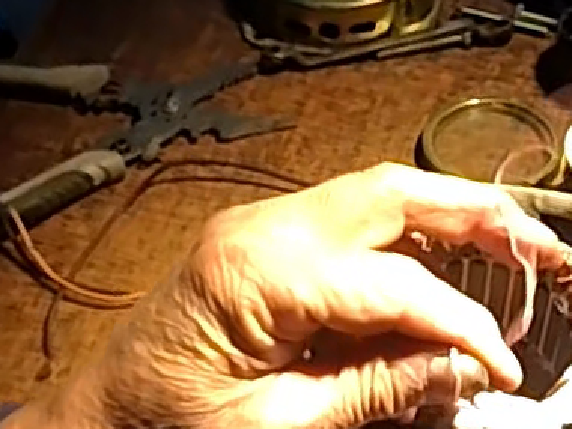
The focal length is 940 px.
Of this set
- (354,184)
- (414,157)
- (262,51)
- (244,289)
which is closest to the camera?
(244,289)

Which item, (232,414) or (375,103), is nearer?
(232,414)

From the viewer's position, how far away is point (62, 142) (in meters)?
0.506

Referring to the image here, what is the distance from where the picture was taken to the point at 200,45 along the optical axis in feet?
1.799

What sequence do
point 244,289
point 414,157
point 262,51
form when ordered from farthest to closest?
1. point 262,51
2. point 414,157
3. point 244,289

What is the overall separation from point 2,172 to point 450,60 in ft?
0.814

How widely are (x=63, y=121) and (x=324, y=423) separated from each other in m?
0.314

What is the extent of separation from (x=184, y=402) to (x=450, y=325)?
73 mm

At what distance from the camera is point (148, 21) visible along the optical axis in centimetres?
56.7

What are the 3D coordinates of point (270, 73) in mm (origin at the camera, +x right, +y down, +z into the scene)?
(-8, -78, 524)

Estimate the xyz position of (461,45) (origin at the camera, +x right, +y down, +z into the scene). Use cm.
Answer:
(9.9, -9.5, 52.9)

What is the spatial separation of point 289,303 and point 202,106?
0.280 meters

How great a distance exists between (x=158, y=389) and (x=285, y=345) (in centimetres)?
3.5

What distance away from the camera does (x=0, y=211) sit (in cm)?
45.0

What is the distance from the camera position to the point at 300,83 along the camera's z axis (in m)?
0.519

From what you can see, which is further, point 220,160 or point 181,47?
point 181,47

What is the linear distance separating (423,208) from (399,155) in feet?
0.698

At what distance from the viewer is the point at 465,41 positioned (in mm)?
529

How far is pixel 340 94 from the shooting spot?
51.2 cm

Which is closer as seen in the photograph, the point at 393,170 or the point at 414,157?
the point at 393,170

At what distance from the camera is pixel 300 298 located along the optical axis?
244 mm

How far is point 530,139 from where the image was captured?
1.561 ft

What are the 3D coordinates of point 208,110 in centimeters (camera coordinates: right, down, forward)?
(-4.1, -5.5, 50.6)
